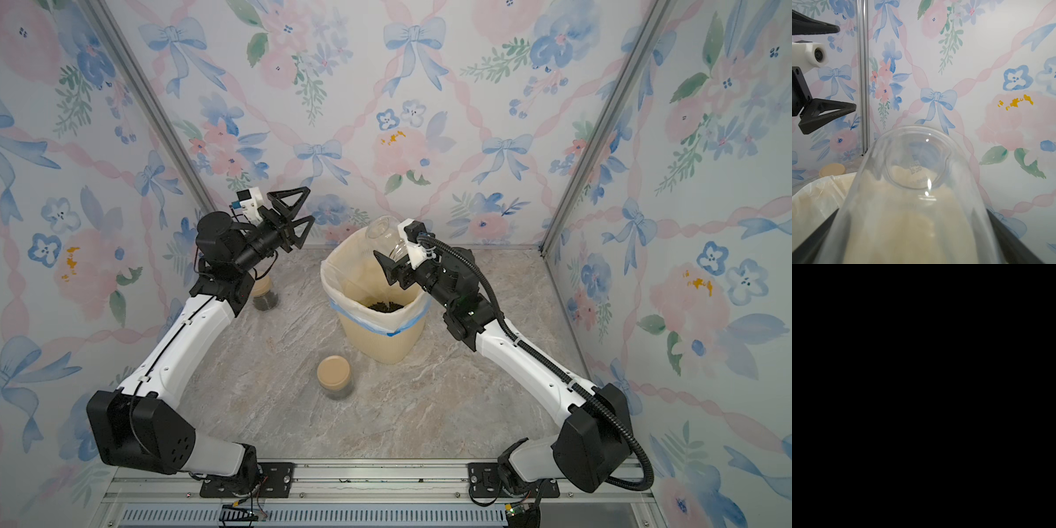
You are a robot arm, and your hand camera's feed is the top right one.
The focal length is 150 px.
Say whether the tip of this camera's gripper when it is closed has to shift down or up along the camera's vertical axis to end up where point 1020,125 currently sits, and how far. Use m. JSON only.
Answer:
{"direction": "up", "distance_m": 0.067}

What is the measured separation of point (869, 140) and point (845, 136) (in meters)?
0.135

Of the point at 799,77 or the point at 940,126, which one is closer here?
the point at 799,77

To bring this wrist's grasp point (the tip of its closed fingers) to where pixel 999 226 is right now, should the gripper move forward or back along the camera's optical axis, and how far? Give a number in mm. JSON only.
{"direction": "back", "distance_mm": 18}

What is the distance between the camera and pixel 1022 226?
0.452 meters

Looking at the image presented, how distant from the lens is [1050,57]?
34.4 centimetres

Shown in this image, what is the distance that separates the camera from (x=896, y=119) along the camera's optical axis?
670 millimetres

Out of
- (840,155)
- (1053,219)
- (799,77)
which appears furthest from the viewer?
(840,155)

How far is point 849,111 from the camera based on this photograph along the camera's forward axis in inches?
8.69

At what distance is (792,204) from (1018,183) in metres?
0.503

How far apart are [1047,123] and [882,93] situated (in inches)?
23.79

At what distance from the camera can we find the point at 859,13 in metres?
0.614

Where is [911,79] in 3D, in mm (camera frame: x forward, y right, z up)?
(571, -50, 189)

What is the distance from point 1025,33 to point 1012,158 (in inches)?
11.42

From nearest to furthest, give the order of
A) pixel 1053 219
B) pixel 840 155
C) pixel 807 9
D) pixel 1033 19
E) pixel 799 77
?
pixel 799 77 → pixel 1033 19 → pixel 1053 219 → pixel 807 9 → pixel 840 155

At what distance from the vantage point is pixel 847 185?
219 mm

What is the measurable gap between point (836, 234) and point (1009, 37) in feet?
1.562

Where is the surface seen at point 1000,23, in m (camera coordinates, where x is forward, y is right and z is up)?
(0.381, 0.190, 0.250)

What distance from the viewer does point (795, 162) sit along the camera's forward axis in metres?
0.582

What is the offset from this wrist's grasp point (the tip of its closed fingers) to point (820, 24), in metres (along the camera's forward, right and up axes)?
(0.060, -0.108, 0.161)

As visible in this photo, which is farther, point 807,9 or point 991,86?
point 807,9

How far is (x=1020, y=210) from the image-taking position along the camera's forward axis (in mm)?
446

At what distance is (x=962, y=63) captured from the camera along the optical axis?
45.2 centimetres

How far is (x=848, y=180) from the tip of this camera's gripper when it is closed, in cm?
16.7

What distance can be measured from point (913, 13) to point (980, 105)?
375mm

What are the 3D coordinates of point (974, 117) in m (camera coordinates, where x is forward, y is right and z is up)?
(0.466, 0.153, 0.041)

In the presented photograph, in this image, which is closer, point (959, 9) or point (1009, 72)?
point (1009, 72)
